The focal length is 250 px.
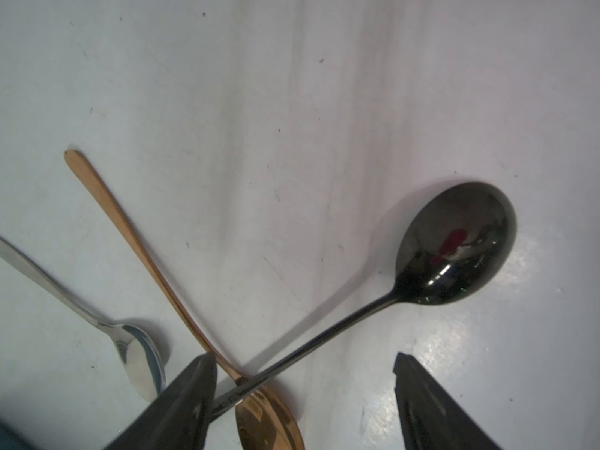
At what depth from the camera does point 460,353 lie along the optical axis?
0.115m

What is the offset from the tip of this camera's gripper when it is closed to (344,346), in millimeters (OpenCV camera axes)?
(20, 7, 33)

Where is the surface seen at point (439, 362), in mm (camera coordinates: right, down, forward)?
(66, 61, 118)

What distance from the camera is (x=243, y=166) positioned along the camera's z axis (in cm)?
12.6

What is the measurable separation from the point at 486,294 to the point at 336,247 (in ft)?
0.222

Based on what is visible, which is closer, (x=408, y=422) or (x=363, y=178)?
(x=408, y=422)

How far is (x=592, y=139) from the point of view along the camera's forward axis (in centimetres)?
9.2

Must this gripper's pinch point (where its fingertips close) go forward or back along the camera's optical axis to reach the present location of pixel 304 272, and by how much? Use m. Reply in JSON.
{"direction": "forward", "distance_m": 0.032}

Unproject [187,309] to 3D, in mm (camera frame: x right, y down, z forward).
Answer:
(-65, 46, 147)

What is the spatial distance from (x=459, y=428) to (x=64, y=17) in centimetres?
23.7

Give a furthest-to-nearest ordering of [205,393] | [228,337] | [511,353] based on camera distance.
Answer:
[228,337]
[511,353]
[205,393]

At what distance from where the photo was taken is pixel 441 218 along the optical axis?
10.1cm

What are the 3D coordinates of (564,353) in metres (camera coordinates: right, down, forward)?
(0.113, 0.051, 0.105)

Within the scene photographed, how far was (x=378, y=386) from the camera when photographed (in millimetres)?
127

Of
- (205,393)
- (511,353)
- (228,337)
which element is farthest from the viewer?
(228,337)

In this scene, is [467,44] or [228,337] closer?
[467,44]

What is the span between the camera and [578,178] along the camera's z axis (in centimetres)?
9.5

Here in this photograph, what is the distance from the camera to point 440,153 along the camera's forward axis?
10.5 cm

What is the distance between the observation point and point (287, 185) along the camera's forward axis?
122mm

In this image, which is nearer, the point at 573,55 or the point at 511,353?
the point at 573,55

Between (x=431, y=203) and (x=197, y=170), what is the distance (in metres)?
0.113

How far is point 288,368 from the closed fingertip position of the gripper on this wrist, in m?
0.049

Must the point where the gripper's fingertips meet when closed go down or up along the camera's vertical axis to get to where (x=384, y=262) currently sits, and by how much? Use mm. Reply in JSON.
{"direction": "up", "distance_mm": 34}

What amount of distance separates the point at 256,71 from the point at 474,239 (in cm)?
11.6

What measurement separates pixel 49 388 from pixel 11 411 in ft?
0.178

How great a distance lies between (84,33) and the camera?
136 millimetres

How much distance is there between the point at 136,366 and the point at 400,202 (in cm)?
17.5
